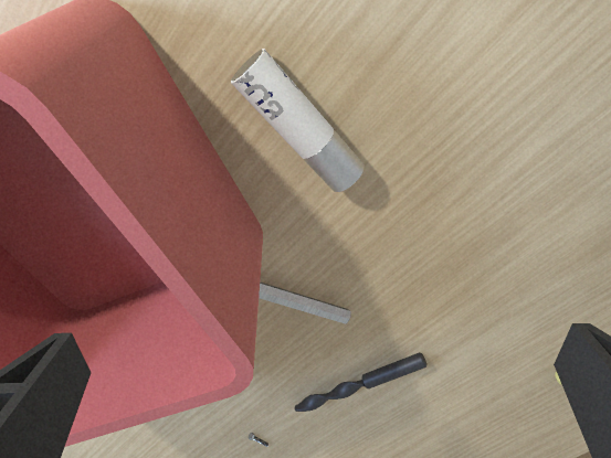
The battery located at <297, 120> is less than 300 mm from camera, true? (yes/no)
yes
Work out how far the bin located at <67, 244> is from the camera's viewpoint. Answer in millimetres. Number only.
232
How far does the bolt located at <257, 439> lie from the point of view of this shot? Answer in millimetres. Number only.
342
